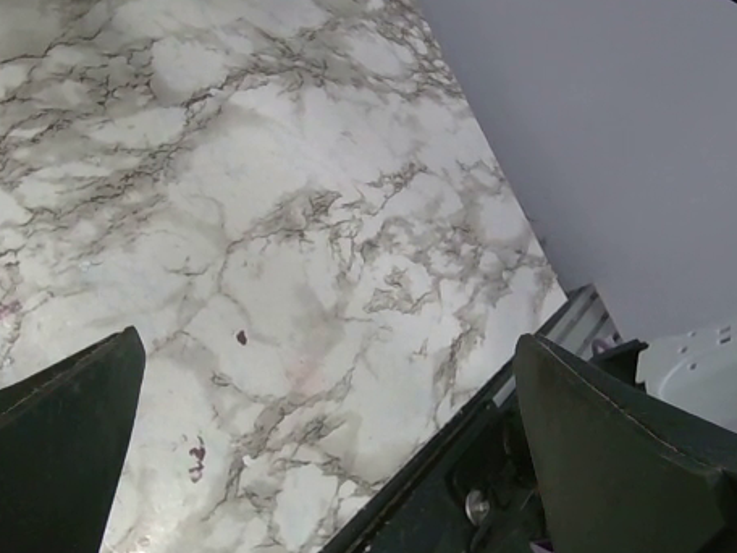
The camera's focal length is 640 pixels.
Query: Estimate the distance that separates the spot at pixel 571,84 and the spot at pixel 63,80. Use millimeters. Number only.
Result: 556
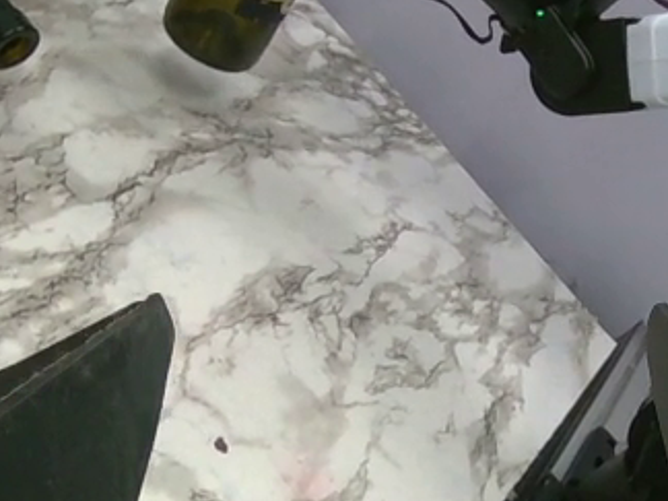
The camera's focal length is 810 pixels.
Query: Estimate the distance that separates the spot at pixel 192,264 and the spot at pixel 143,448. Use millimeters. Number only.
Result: 380
